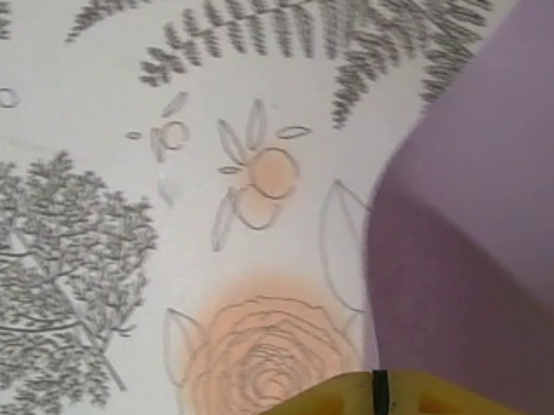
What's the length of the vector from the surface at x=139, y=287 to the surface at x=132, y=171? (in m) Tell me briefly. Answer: A string stretched from the surface at x=139, y=287 to the surface at x=132, y=171 would measure 0.025 m.
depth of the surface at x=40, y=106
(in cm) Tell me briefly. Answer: The surface at x=40, y=106 has a depth from the camera of 16.4 cm.
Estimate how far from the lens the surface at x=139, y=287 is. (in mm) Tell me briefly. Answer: The range from the camera to the surface at x=139, y=287 is 155 mm.
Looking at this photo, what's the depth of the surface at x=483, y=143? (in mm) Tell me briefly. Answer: The surface at x=483, y=143 has a depth from the camera of 127 mm.
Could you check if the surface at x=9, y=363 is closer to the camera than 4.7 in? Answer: No
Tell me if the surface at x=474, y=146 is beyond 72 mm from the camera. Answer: Yes
